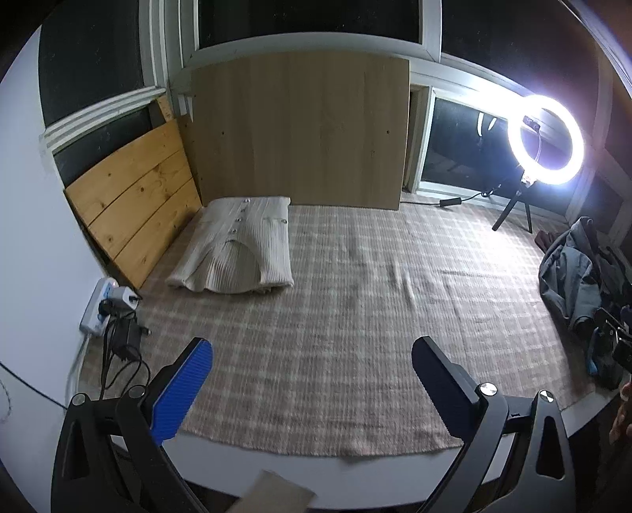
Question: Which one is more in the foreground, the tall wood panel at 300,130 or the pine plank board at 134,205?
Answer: the pine plank board

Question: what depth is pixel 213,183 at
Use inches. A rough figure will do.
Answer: 24 inches

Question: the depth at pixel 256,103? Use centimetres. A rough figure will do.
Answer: 48 centimetres

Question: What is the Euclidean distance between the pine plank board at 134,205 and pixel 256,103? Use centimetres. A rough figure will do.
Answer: 37 centimetres

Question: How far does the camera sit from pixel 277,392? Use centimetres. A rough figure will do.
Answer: 30 centimetres

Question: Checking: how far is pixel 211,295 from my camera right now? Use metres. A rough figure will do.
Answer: 0.42 metres

